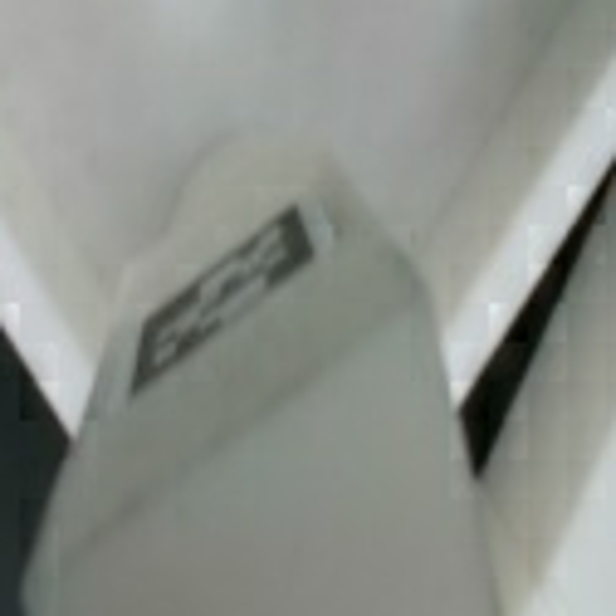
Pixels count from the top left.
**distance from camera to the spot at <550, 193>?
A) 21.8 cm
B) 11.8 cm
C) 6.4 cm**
B)

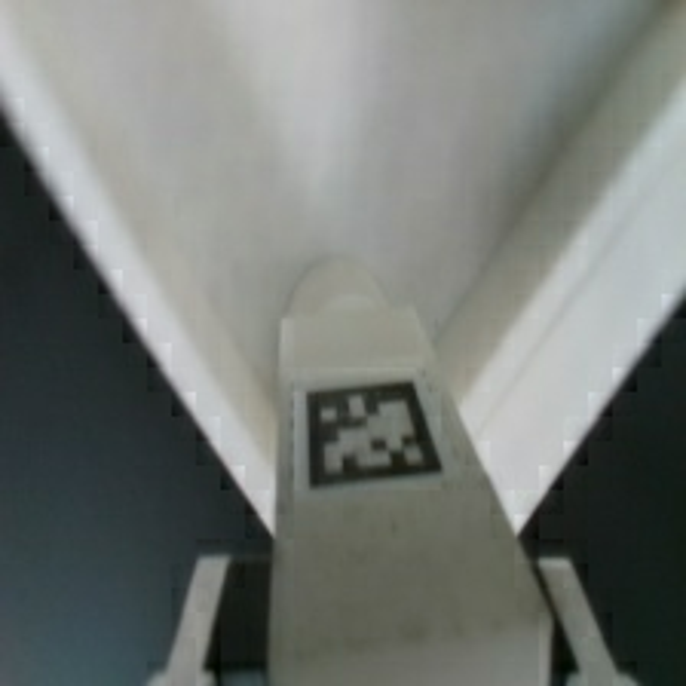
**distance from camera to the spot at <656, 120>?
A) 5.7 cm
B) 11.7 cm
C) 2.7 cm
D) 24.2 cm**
B)

